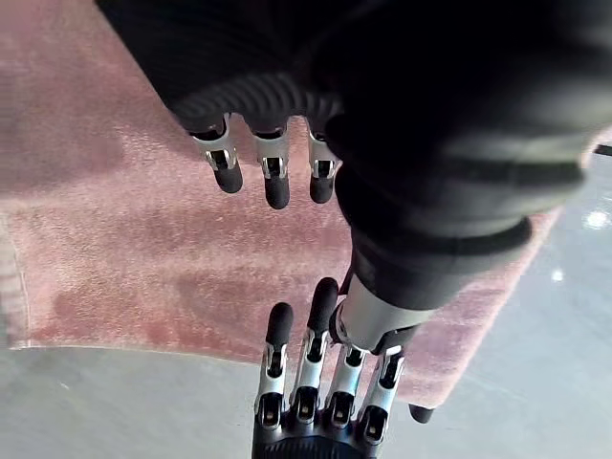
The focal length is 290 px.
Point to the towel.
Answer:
(123, 220)

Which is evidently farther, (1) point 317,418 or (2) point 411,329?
(1) point 317,418

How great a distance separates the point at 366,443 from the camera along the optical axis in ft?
0.525

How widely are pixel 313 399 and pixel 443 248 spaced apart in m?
0.145

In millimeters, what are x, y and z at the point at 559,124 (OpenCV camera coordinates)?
(36, -17, 43)

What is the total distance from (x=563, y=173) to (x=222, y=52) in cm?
7.1

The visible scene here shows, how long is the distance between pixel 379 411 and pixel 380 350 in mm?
62

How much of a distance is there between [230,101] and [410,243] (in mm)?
61

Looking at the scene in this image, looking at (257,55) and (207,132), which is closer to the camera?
(257,55)

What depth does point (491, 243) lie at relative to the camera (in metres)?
0.064

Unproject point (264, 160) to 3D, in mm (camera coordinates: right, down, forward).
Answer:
(-32, -50, 184)

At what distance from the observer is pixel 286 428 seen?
6.65 inches

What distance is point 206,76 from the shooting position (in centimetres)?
7.0

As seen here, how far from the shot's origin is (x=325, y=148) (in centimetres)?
14.5

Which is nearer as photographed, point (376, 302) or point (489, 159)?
point (489, 159)

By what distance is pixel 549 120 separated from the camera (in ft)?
0.138

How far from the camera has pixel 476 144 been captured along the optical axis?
46 mm

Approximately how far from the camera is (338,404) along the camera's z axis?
16.6cm
